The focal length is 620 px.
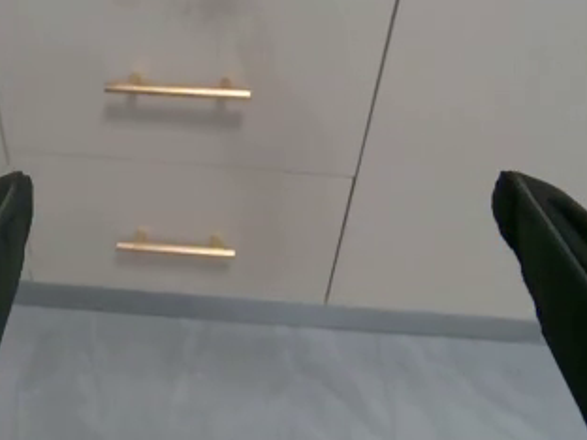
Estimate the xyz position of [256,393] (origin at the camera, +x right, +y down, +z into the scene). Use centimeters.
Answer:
(-5.1, 23.3, 83.1)

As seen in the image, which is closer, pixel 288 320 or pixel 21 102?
pixel 21 102

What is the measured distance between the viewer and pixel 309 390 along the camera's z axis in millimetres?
847

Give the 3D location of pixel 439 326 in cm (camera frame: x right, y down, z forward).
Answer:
(21.5, 15.9, 95.8)

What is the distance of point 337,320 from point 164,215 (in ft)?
1.054

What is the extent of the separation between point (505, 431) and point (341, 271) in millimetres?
293

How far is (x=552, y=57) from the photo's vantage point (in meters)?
0.658

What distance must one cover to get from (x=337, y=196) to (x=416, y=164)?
3.97 inches

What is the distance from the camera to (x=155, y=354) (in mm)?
855

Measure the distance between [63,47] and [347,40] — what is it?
287mm

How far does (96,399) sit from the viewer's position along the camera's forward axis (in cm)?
79.3

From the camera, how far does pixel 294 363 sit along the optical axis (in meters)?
0.873

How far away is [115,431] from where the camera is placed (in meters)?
0.767

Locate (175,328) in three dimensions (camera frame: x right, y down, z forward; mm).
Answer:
(-173, 158, 891)

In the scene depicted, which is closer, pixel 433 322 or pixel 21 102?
pixel 21 102

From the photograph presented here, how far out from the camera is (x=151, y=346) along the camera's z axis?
86.2cm

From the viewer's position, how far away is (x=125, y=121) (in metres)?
0.666

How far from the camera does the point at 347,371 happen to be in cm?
87.8

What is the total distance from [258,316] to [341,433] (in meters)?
0.204

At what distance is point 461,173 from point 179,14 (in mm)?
385
